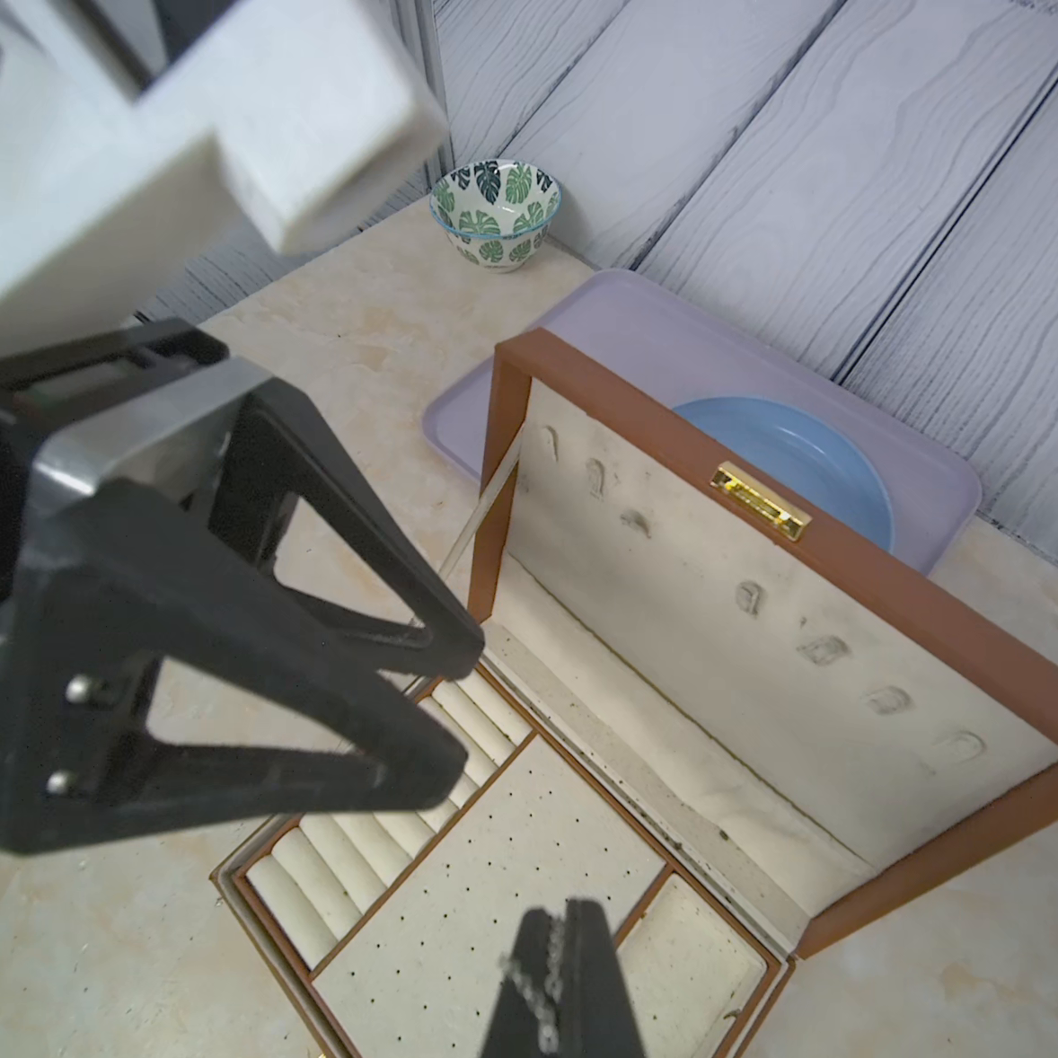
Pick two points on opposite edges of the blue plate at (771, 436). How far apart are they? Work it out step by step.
Physical size ≈ 15.3 cm
Opposite edges: (711, 398), (891, 509)
Size in pixels = sqrt((891 - 711)^2 + (509 - 398)^2) = 211 px
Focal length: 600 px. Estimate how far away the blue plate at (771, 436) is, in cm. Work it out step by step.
Depth = focal length * physical size / size in pixels = 600 * 15.3 / 211 = 43.5 cm
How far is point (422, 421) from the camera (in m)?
0.49
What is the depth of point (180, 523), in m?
0.09
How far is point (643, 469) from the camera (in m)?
0.23
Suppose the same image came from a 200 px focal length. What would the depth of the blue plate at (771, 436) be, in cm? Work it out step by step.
Depth = focal length * physical size / size in pixels = 200 * 15.3 / 211 = 14.5 cm
